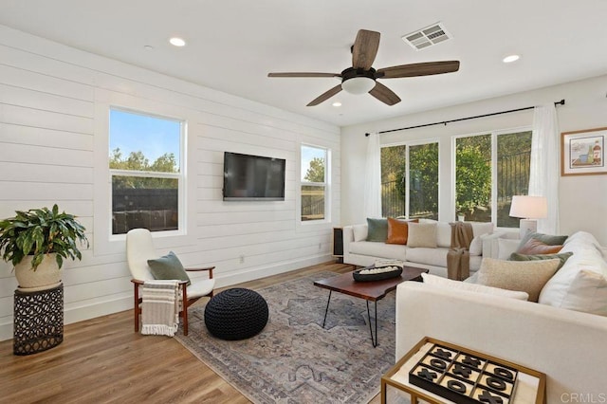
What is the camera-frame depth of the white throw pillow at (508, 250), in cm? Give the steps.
Edges: (498, 242), (519, 242)
Real size parallel to the image plane ≈ 24.1 cm
Size in pixels = 519 - 498 = 21 px
Focal length ≈ 300 px
Distance from the camera = focal length · real size / size in pixels = 300 · 24.1 / 21 = 344.3 cm
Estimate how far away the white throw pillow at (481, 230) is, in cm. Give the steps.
Edges: (472, 229), (493, 229)
Real size parallel to the image plane ≈ 30.9 cm
Size in pixels = 493 - 472 = 21 px
Distance from the camera = focal length · real size / size in pixels = 300 · 30.9 / 21 = 441.4 cm
